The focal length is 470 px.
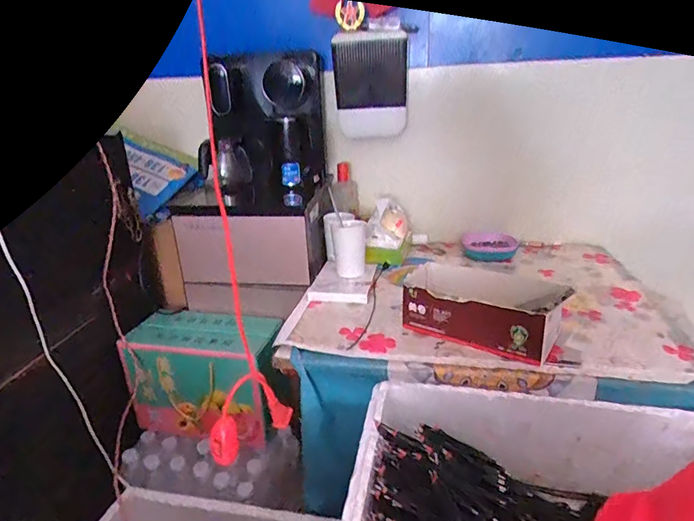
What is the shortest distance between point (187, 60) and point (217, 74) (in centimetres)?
14.0

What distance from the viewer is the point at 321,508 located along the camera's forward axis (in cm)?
88.1

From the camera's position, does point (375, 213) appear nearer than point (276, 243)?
No

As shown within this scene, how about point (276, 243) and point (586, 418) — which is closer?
point (586, 418)

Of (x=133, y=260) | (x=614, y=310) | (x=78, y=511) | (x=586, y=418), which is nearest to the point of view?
(x=586, y=418)

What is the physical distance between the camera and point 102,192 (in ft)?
3.132

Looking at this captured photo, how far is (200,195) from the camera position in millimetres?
1186

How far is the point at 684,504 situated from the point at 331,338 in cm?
64.7

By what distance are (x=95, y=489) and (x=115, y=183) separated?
1.936ft

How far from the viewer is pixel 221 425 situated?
51.4 cm

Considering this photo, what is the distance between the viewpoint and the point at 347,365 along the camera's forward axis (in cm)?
78.1

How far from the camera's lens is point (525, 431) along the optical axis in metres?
0.750

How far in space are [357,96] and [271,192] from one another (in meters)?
0.320

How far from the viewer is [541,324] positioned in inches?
28.18

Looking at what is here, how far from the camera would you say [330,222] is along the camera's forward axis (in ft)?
3.482

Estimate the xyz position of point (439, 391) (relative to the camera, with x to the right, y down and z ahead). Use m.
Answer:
(0.149, 0.211, 0.757)

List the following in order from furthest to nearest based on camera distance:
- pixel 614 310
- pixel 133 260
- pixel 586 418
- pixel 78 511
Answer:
pixel 133 260 → pixel 614 310 → pixel 78 511 → pixel 586 418

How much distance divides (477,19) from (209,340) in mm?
876

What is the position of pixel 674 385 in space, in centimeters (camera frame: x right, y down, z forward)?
(49.6, 18.9, 71.1)

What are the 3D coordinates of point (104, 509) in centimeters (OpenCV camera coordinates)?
(-44.9, 46.1, 86.8)

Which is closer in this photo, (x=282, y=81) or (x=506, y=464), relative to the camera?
(x=506, y=464)

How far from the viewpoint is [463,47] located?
3.480 ft

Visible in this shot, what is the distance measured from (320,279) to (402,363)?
1.112 ft
